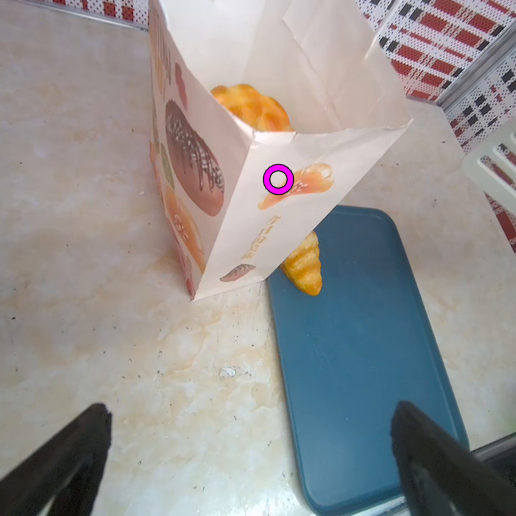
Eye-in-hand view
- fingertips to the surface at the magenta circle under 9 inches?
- yes
